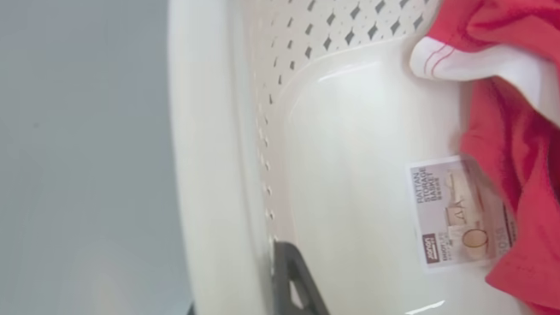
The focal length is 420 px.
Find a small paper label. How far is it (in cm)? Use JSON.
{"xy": [464, 219], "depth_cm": 22.0}
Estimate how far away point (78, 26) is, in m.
0.236
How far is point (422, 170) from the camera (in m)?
0.224
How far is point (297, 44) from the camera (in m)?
0.200
